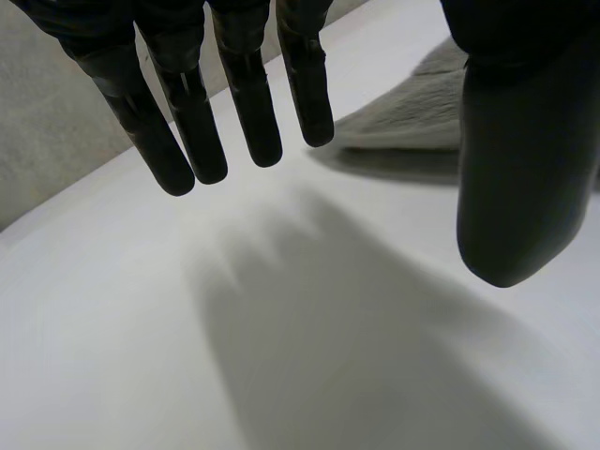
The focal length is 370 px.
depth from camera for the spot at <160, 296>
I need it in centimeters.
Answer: 20.6 cm.
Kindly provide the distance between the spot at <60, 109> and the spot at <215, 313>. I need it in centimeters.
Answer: Estimated: 55.2 cm.
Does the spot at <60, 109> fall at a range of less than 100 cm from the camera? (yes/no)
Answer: Yes.
